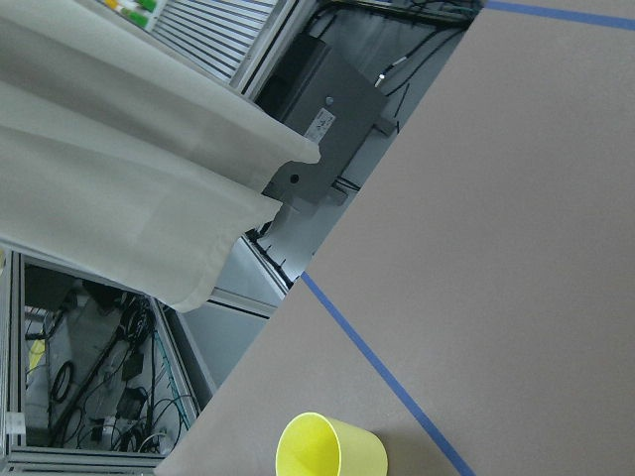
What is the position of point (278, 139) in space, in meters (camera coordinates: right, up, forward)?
(-0.090, 0.232, 1.063)

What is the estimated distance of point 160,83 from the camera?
898 mm

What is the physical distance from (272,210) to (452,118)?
712mm

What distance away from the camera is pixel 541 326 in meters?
0.387

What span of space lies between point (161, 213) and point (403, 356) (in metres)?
0.793

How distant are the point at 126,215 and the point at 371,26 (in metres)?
1.423

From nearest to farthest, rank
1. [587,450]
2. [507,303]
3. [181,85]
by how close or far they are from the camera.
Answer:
1. [587,450]
2. [507,303]
3. [181,85]

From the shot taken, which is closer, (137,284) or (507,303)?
(507,303)

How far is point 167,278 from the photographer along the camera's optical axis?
1157mm

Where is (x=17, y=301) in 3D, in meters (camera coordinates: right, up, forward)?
(-1.164, -0.241, 1.780)

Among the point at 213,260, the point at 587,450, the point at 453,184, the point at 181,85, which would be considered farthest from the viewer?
the point at 213,260

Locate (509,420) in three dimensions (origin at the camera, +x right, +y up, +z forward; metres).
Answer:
(0.158, -0.149, 0.378)

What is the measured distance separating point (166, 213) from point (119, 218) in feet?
0.338

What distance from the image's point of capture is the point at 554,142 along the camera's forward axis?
0.433 m

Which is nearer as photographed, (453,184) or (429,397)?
(429,397)

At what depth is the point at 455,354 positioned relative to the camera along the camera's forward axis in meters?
0.431

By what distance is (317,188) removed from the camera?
1.613m

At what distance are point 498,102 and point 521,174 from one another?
0.094 meters

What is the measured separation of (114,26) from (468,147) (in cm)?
68.3

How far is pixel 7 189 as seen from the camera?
2.985ft

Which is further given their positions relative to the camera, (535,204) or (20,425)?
(20,425)

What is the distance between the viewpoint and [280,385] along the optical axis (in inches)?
22.69

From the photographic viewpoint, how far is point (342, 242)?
58.4 cm
